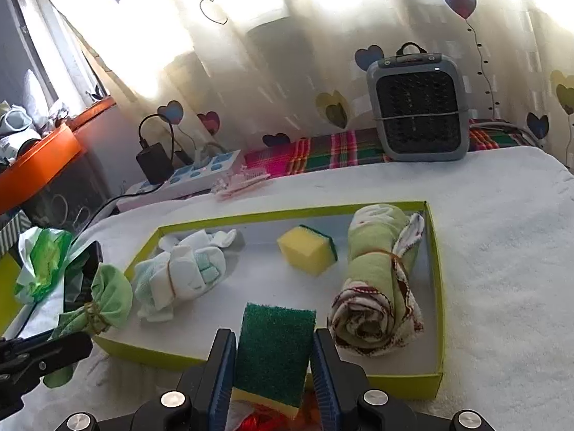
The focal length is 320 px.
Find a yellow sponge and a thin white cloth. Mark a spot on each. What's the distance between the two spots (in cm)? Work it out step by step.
Yellow sponge: pixel (310, 251), depth ~ 23.0 cm
Thin white cloth: pixel (513, 209), depth ~ 22.2 cm
Difference across the image ~ 19.5 cm
Depth difference = 23.0 - 22.2 = 0.8 cm
Distance = sqrt(difference across the image**2 + depth difference**2) = sqrt(19.5**2 + 0.8**2) = 19.5 cm
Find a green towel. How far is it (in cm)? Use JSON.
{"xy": [375, 313], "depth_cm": 16.5}
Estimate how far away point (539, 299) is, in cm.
16.1
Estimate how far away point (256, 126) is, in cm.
51.3
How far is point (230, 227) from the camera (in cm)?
30.7
